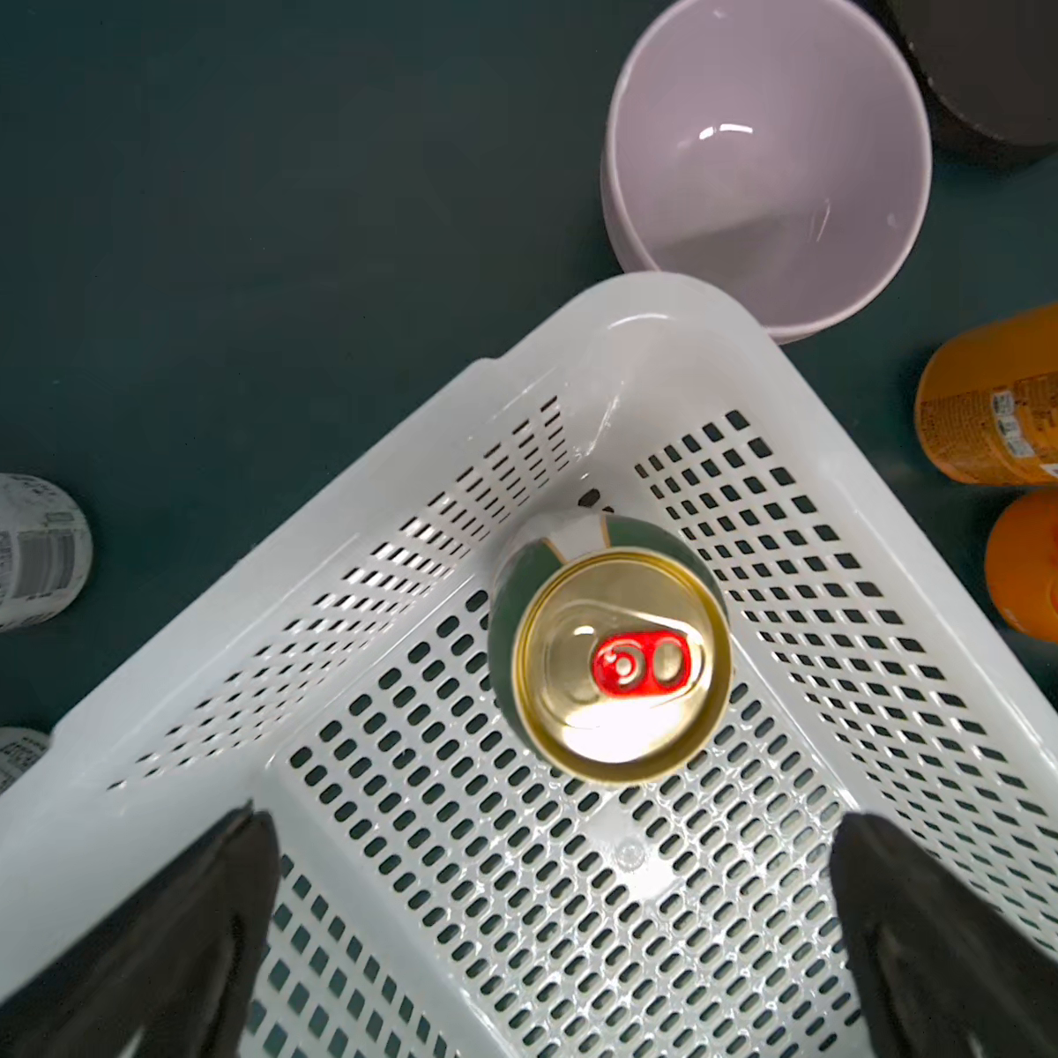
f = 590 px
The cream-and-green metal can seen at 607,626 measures 60 mm across.
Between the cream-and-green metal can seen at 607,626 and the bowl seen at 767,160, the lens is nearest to the cream-and-green metal can.
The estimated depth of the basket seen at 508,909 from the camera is 255 mm.
